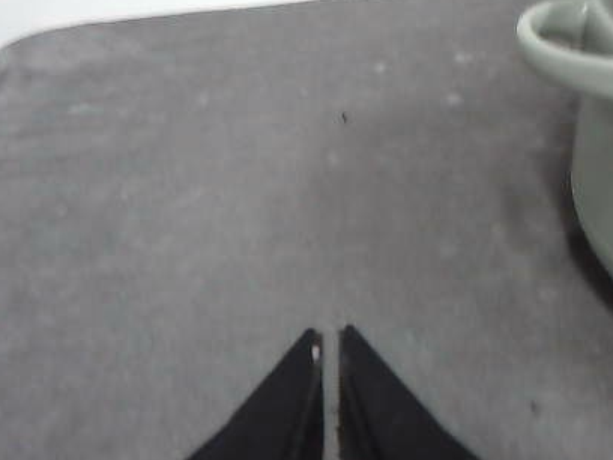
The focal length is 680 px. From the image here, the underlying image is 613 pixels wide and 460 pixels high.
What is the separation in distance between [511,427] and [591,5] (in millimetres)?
157

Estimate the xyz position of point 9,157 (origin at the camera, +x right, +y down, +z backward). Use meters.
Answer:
(-0.207, -0.052, -0.488)

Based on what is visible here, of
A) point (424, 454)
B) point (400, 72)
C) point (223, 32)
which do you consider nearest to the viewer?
point (424, 454)

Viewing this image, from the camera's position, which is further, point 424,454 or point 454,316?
point 454,316

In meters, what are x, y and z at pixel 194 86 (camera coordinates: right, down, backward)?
(-0.090, -0.116, -0.550)

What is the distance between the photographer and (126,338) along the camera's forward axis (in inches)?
12.45

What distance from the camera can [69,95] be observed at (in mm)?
570

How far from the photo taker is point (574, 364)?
0.266m

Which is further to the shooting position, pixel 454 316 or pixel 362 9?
pixel 362 9

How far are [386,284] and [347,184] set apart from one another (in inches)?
3.67

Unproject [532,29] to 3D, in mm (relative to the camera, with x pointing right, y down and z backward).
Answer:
(81, -72, -238)

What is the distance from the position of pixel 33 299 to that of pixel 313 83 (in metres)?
0.268

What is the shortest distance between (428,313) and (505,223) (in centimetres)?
7.6

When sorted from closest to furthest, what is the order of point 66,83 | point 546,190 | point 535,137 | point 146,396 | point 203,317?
point 146,396 < point 203,317 < point 546,190 < point 535,137 < point 66,83

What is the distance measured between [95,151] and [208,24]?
10.28 inches

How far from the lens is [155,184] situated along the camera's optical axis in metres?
0.427

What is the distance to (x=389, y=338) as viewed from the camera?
0.292m

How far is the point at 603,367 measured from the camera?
10.36 inches

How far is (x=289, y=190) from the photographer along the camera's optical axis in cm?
40.0

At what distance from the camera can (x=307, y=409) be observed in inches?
3.36

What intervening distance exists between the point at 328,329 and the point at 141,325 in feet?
0.287

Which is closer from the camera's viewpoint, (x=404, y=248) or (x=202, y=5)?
(x=404, y=248)

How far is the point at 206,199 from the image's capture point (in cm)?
40.5
